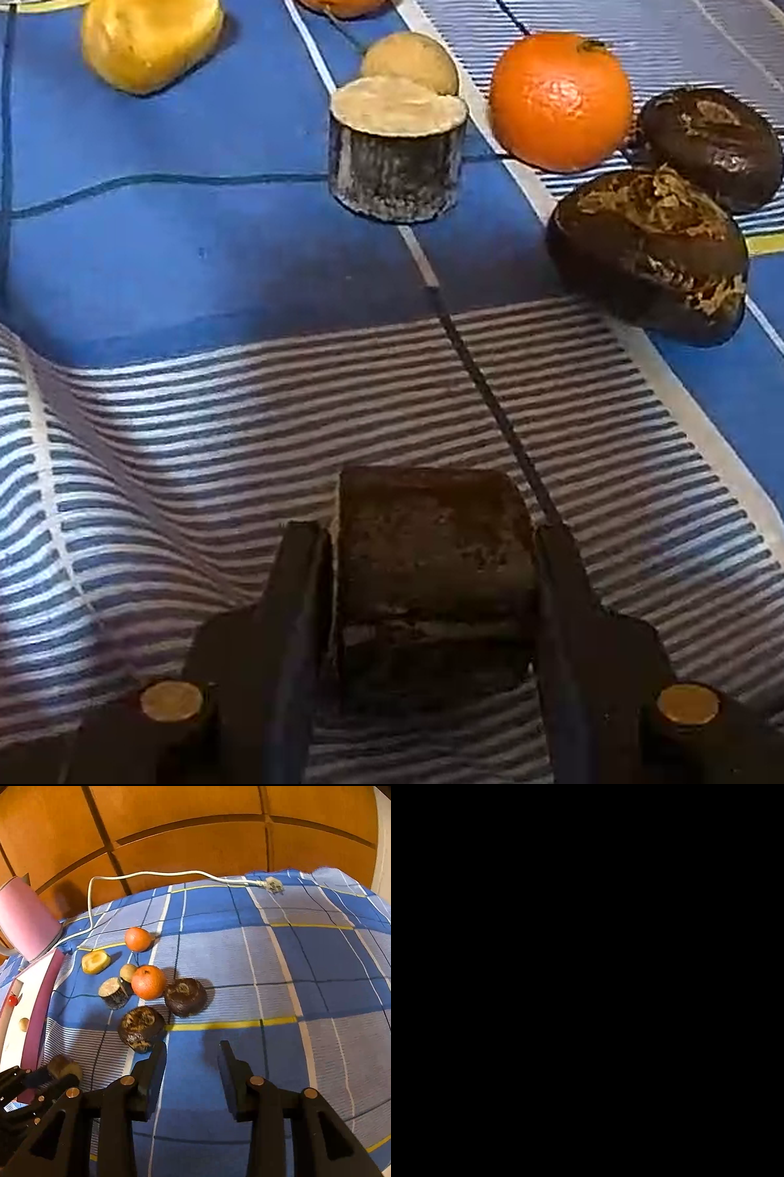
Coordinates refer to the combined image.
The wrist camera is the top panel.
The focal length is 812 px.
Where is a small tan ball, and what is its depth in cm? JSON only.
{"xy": [412, 64], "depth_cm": 20.8}
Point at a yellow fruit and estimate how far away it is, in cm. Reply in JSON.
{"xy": [149, 28], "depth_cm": 19.7}
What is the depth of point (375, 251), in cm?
18.5
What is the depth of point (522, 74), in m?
0.200
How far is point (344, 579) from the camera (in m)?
0.104
